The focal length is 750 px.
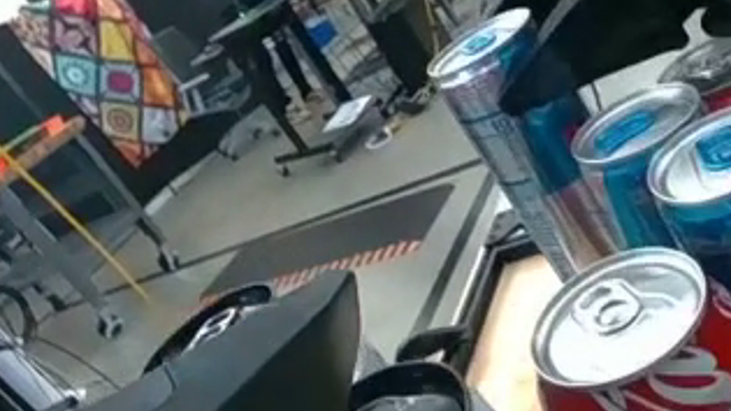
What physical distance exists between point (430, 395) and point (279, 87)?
14.949ft

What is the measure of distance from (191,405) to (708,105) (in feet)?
0.84

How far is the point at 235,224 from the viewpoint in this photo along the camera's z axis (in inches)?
173.75

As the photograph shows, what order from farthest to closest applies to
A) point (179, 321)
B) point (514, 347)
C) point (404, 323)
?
1. point (179, 321)
2. point (404, 323)
3. point (514, 347)

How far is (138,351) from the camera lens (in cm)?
363.5

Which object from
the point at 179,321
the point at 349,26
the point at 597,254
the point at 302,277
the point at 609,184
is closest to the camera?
the point at 609,184

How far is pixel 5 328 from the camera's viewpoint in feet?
11.29

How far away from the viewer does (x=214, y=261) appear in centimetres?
408.4

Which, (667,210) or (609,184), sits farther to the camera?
(609,184)

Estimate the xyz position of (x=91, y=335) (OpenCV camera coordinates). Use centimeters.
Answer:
(-135.6, 65.4, 414.7)

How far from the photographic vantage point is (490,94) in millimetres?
306

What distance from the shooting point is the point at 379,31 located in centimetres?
442.1

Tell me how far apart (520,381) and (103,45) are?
520.3 centimetres

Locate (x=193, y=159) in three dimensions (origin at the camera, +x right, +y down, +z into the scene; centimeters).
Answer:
(-117.9, -33.6, 562.0)

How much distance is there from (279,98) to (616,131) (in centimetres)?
439.3

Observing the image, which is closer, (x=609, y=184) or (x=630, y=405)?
(x=630, y=405)

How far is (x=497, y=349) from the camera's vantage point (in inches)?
27.04

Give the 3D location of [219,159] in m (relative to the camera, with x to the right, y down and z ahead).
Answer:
(-1.038, -0.348, 5.800)

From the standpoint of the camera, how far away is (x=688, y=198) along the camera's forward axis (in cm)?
20.9

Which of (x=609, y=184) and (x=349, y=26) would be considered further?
(x=349, y=26)

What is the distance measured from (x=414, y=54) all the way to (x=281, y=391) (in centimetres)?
447.0

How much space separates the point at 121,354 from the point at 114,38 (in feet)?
8.14

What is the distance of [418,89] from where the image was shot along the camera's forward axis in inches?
176.94
